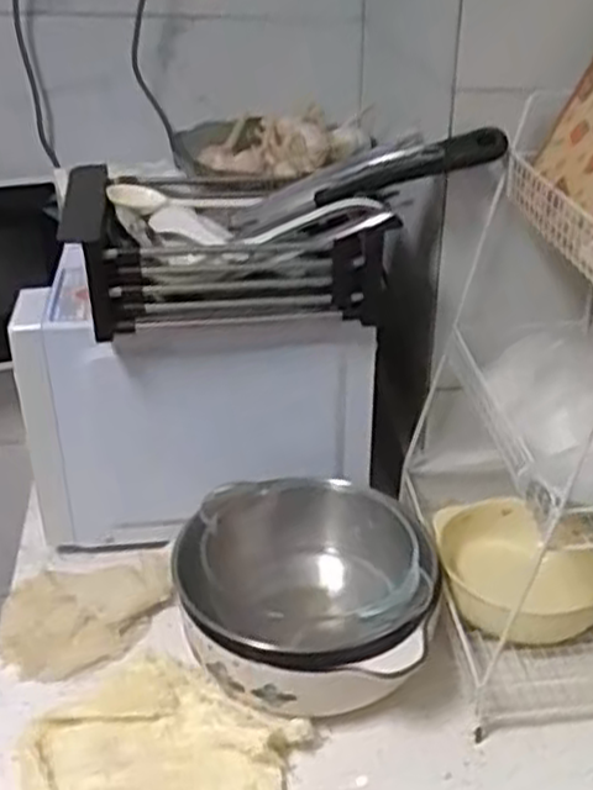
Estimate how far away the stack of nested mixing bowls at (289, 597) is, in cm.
78.5
